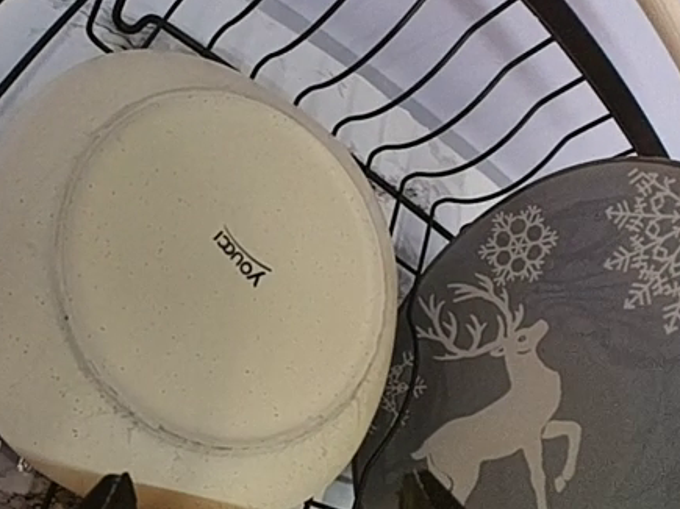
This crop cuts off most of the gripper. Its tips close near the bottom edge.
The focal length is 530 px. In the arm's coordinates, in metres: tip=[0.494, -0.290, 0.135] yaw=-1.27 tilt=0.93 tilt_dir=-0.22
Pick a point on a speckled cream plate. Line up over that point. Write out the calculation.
Speckled cream plate: pixel (171, 289)
Spot straight below the gripper: (142, 466)
Error right in the image ≈ 0.007 m
Error up in the image ≈ 0.057 m
Image right, in the arm's axes = (cos(yaw), sin(yaw)) = (cos(-1.27), sin(-1.27)) = (0.296, -0.955)
Image up, in the arm's axes = (-sin(yaw), cos(yaw)) = (0.955, 0.296)
Move = error right × image right + error up × image up = 0.007 × (0.296, -0.955) + 0.057 × (0.955, 0.296) = (0.057, 0.010) m
New position = tip + move = (0.494, -0.290) + (0.057, 0.010) = (0.551, -0.280) m
Length of the move = √(0.057² + 0.010²) = 0.058 m
Lined up before the move (within 0.02 m)? 0.058 ≥ 0.02, so no
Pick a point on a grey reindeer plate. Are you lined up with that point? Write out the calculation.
Grey reindeer plate: pixel (577, 409)
Spot straight below the gripper: (142, 466)
Error right in the image ≈ 0.148 m
Error up in the image ≈ 0.008 m
Image right, in the arm's axes = (cos(yaw), sin(yaw)) = (cos(-1.27), sin(-1.27)) = (0.296, -0.955)
Image up, in the arm's axes = (-sin(yaw), cos(yaw)) = (0.955, 0.296)
Move = error right × image right + error up × image up = 0.148 × (0.296, -0.955) + 0.008 × (0.955, 0.296) = (0.051, -0.139) m
New position = tip + move = (0.494, -0.290) + (0.051, -0.139) = (0.545, -0.429) m
Length of the move = √(0.051² + (-0.139)²) = 0.148 m
Lined up (within 0.02 m)? 0.148 ≥ 0.02, so no
